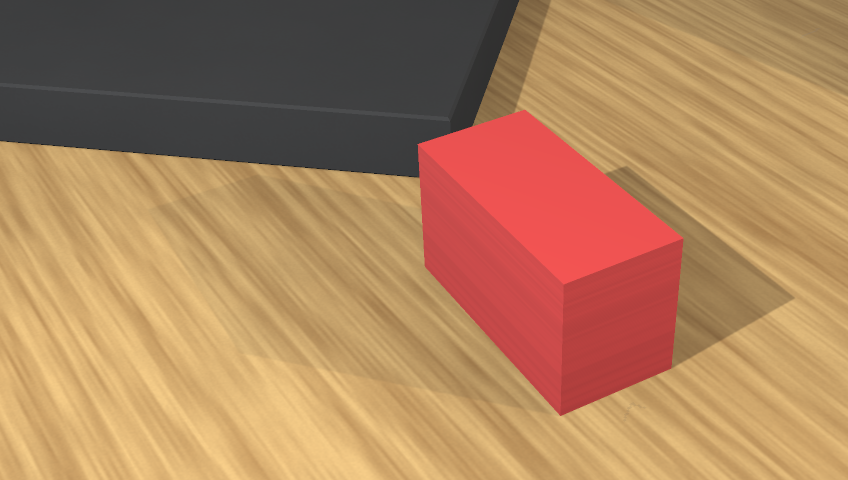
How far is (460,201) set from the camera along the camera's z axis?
0.289m

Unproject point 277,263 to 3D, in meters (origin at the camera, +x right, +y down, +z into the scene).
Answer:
(-0.038, 0.006, 0.327)

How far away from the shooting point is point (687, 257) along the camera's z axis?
32.1 cm

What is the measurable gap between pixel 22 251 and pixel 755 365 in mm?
191

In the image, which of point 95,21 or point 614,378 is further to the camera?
point 95,21

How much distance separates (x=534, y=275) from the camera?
26.6 centimetres

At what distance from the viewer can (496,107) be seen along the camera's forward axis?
15.18 inches

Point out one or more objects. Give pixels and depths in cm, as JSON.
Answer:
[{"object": "block", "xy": [550, 258], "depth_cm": 26.2}]

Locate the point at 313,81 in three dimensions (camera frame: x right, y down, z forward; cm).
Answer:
(-3.2, -4.5, 36.1)

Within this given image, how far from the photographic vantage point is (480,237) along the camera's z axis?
0.935 feet

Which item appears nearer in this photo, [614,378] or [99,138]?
[614,378]

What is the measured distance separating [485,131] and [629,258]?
0.059 metres

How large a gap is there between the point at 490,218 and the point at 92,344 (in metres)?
0.103

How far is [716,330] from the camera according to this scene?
29.8cm

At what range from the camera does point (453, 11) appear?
0.393 meters

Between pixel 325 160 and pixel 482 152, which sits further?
pixel 325 160

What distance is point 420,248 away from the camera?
32.9 cm

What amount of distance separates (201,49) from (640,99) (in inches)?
5.28
